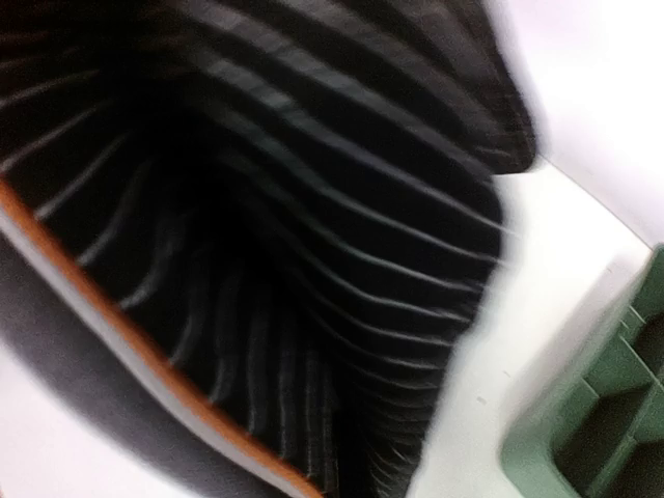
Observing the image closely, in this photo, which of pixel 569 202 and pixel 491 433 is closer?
pixel 491 433

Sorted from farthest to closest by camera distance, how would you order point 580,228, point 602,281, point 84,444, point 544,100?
point 544,100 > point 580,228 > point 602,281 > point 84,444

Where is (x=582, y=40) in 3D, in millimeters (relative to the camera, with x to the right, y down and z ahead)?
(295, -238, 284)

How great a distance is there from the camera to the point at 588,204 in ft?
1.150

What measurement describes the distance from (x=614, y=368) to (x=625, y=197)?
0.265m

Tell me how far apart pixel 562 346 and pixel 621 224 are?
0.690 feet

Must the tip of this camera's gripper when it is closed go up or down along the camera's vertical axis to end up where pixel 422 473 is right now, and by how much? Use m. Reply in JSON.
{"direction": "down", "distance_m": 0.103}

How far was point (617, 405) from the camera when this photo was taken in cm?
19.2

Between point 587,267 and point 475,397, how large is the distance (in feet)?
0.635

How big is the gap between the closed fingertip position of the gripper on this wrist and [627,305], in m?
0.227

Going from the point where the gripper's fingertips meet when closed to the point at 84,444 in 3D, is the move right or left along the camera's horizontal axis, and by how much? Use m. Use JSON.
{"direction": "left", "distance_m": 0.194}

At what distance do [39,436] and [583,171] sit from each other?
0.668 metres

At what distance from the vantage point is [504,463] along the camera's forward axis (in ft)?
0.659

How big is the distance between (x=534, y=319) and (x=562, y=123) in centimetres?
27.4

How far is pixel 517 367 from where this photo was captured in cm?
24.8

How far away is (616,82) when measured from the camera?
0.909 ft

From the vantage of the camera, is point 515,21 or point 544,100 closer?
point 515,21

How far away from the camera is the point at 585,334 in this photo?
0.258 meters

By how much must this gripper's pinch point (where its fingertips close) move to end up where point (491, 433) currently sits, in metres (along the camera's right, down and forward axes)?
(0.123, 0.083, 0.126)

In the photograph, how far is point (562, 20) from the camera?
0.289 meters

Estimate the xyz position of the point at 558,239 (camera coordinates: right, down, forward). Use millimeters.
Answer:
(248, -11, 322)

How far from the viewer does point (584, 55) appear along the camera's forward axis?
29.3 cm

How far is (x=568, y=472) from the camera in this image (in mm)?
182

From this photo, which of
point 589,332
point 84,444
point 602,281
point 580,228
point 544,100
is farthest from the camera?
point 544,100

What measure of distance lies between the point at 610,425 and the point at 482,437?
103mm

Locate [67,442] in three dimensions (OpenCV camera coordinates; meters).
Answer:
(-0.213, 0.160, 0.213)
